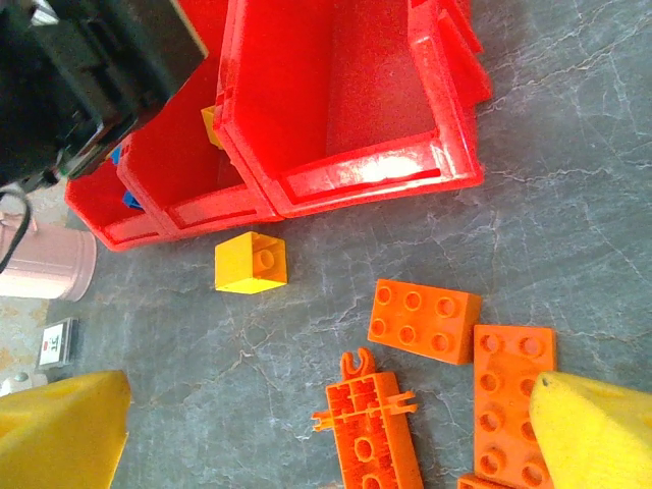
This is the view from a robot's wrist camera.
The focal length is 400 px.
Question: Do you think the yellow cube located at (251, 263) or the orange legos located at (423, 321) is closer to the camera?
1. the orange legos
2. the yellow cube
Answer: 1.

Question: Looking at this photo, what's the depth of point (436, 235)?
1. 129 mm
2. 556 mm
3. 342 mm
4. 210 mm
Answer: 4.

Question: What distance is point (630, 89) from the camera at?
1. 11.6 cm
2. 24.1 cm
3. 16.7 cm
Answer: 3.

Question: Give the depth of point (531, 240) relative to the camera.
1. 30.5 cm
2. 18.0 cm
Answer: 2.

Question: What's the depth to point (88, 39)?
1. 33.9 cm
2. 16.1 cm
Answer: 2.

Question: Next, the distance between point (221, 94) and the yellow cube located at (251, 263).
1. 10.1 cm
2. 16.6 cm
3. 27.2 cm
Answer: 1.

